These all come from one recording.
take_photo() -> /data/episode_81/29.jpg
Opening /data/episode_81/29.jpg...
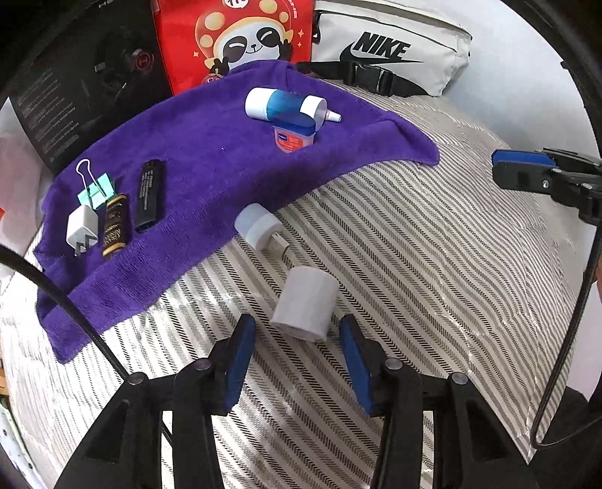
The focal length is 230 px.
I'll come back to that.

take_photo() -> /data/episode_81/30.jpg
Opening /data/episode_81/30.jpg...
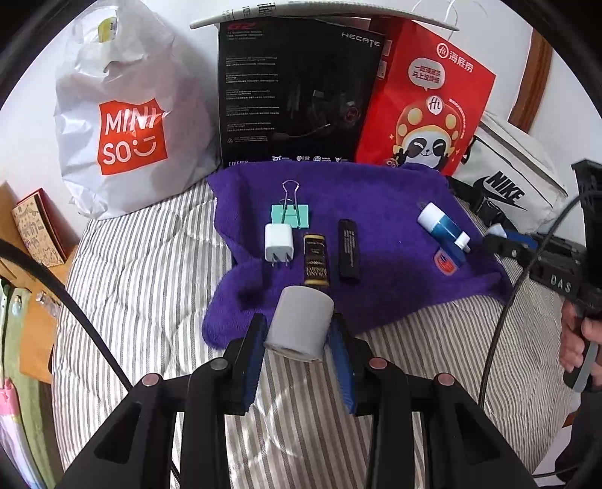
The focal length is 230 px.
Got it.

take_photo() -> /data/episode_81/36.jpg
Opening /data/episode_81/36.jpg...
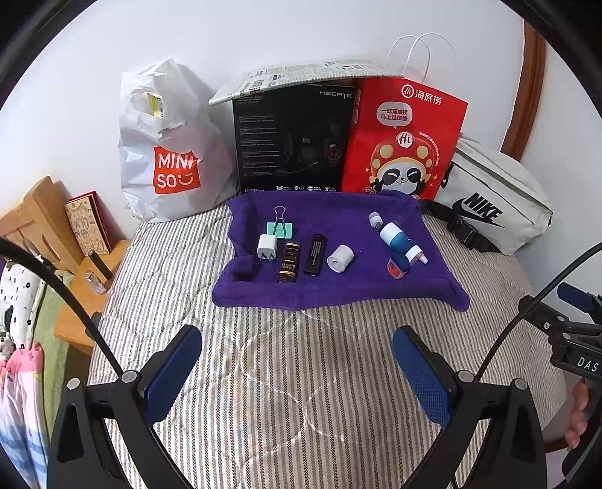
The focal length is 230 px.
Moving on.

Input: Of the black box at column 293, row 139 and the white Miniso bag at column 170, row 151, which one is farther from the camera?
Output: the black box
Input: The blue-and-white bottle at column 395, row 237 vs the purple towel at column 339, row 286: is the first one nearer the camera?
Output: no
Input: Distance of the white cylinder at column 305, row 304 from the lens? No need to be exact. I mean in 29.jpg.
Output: 11 cm
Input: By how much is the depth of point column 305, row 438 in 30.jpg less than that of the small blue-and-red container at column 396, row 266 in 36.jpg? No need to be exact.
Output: 18 cm
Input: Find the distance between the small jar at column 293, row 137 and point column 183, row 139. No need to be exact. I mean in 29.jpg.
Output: 13 cm
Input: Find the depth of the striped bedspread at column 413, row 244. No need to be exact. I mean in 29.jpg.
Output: 15 cm
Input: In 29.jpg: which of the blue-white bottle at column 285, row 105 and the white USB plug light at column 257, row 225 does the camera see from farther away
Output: the blue-white bottle
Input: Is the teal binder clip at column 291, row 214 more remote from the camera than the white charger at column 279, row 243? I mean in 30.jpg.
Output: yes
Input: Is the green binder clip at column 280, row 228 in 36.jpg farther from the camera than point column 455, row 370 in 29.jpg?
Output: yes
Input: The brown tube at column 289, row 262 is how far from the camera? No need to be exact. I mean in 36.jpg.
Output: 34 cm
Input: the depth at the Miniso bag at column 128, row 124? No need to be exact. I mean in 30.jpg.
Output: 15 cm
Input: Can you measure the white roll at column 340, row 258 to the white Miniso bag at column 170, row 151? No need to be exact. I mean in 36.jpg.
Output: 32 cm
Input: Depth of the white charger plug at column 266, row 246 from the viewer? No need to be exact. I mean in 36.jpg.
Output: 34 cm
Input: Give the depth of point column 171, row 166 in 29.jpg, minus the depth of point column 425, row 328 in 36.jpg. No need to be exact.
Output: -11 cm
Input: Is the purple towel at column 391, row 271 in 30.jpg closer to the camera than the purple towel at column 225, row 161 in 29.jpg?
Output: no
